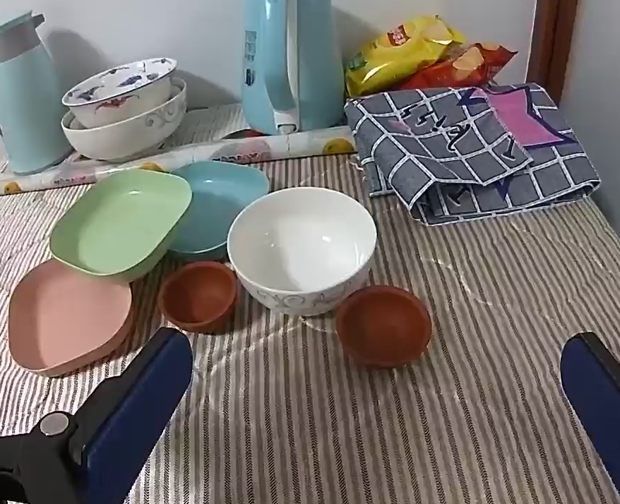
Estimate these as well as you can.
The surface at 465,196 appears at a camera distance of 44.1 centimetres.
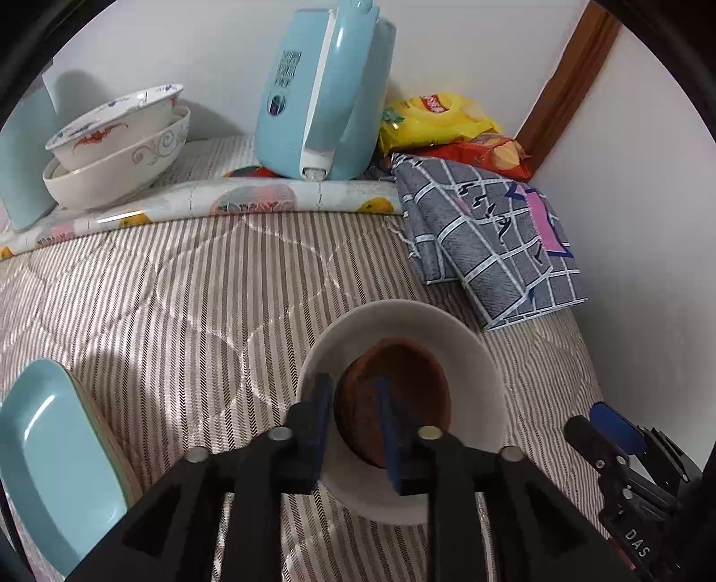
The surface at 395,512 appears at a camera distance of 10.2 centimetres.
